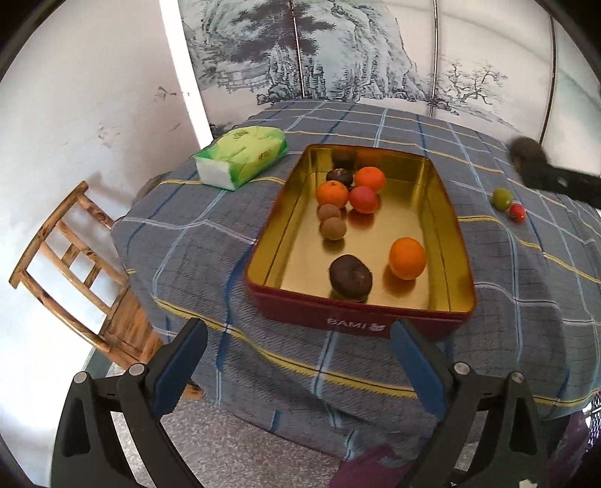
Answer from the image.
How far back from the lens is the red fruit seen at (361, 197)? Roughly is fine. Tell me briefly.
It's roughly 10 inches from the lens.
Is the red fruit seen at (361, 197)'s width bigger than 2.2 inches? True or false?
false
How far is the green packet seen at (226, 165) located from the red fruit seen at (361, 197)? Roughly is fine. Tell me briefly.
Estimated: 7 inches.
